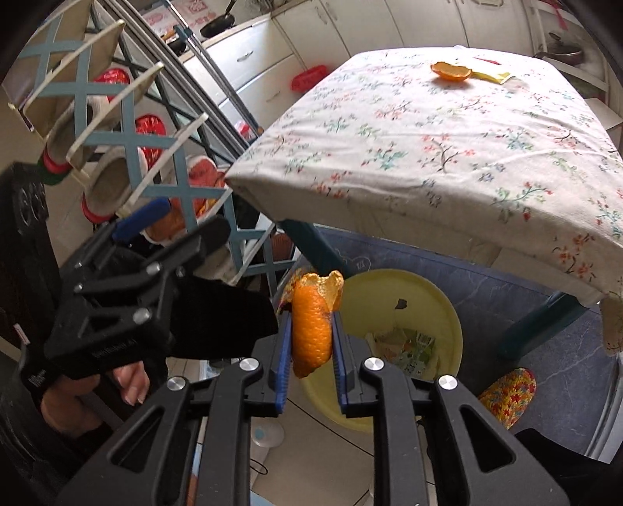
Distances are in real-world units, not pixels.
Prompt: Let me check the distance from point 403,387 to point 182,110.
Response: approximately 60.6 cm

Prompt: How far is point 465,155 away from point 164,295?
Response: approximately 21.5 cm

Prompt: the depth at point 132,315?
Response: approximately 7.0 cm

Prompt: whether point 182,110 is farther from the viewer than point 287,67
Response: no

